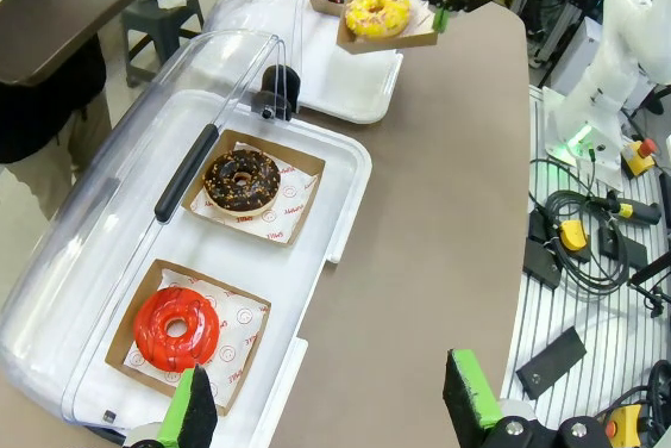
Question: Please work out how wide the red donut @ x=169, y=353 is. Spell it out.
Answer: nine centimetres

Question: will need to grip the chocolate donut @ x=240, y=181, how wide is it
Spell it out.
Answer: nine centimetres

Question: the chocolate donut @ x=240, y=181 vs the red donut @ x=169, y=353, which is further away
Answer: the chocolate donut

